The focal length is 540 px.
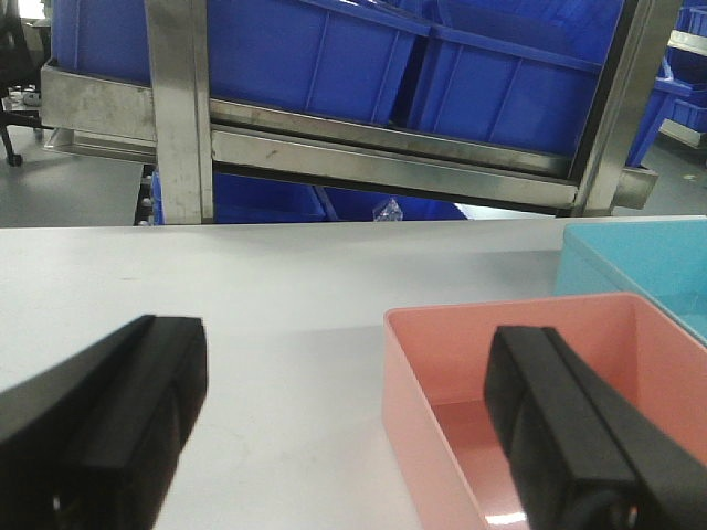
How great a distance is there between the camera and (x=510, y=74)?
0.796 m

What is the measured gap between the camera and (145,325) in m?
0.106

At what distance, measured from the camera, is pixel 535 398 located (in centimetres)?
8.9

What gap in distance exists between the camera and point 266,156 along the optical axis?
72.3cm

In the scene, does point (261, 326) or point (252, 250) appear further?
point (252, 250)

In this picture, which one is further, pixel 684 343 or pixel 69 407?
pixel 684 343

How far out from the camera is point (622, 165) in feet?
2.702

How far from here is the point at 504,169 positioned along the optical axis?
0.836 meters

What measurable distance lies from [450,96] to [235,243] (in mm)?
378

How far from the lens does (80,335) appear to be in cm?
50.1

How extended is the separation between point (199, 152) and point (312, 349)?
11.22 inches

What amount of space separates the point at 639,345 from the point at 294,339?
0.305 meters

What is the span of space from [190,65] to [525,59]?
0.465m

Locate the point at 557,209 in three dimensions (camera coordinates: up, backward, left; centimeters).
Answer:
(5.0, -88.9, -35.0)

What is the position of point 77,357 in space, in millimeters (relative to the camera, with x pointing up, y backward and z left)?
(-19, -91, 43)

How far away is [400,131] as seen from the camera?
766 mm

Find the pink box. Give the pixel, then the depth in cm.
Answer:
[442,377], 45.7 cm

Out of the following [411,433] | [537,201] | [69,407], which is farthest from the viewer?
[537,201]
